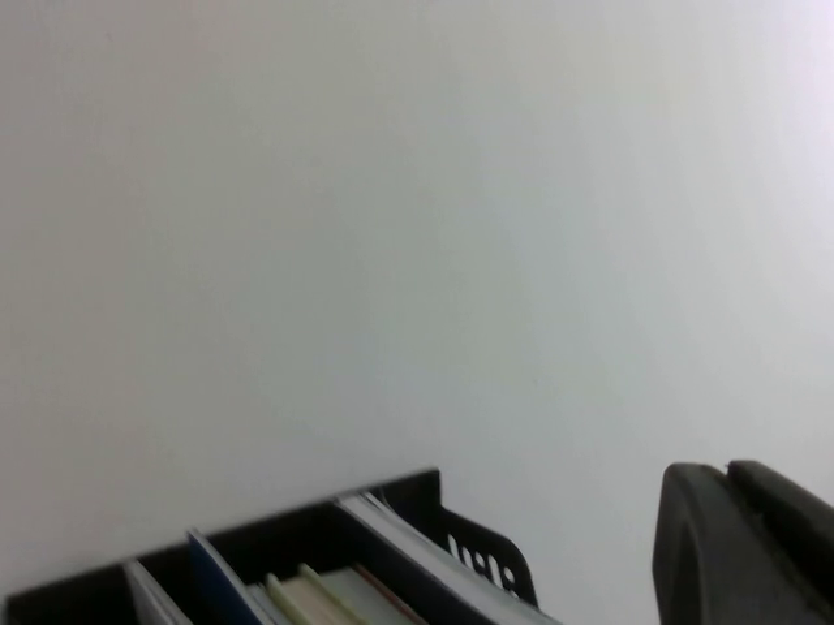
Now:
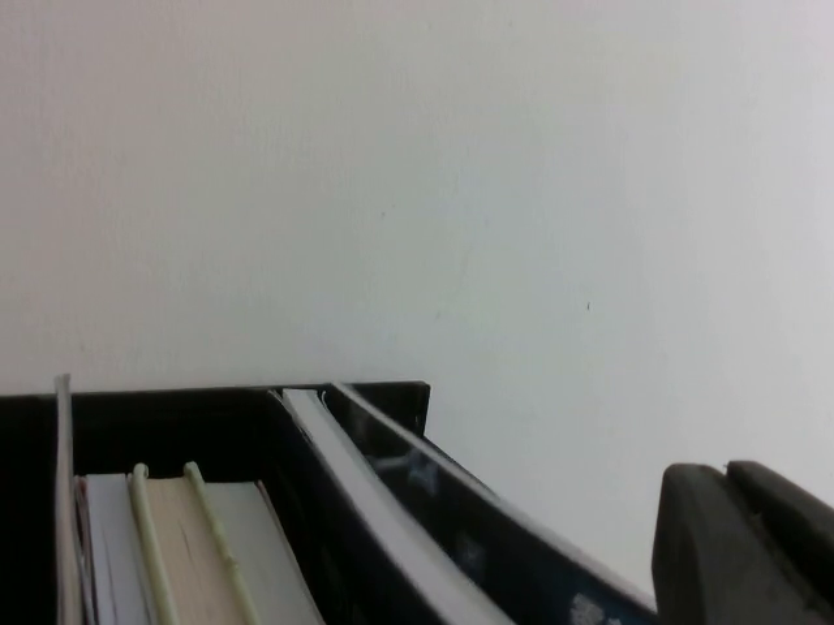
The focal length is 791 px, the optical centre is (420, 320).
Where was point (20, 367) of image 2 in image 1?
[160, 527]
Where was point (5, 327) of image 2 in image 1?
[146, 501]
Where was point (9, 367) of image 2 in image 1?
[153, 529]
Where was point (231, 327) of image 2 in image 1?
[296, 456]
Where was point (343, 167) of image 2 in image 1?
[350, 321]
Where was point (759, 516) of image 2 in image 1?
on the gripper
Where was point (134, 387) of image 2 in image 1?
[240, 519]
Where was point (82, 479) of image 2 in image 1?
[237, 595]
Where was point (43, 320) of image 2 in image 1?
[170, 489]
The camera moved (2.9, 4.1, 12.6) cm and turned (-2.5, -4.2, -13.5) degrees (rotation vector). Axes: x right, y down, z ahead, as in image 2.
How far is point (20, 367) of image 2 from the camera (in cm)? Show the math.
In image 1: (160, 527)
Lens distortion: small
Without the rotation = (160, 527) rotated by (2.5, 4.2, 13.5) degrees = (189, 429)
Disparity in x = 189 - 20 = 169 px
Pixels from centre = 189 - 420 = -231 px
Depth = (focal length * move right - pixels from centre * move ahead) / disparity = (791 * 2.9 - (-231) * 12.6) / 169 = (2293.9 - (-2910.6)) / 169 = 5204.5 / 169 = 30.8 cm
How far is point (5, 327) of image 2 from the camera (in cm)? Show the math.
In image 1: (146, 501)
Lens distortion: small
Without the rotation = (146, 501) rotated by (2.5, 4.2, 13.5) degrees = (181, 402)
Disparity in x = 181 - 5 = 176 px
Pixels from centre = 181 - 420 = -239 px
Depth = (focal length * move right - pixels from centre * move ahead) / disparity = (791 * 2.9 - (-239) * 12.6) / 176 = (2293.9 - (-3011.4)) / 176 = 5305.3 / 176 = 30.1 cm
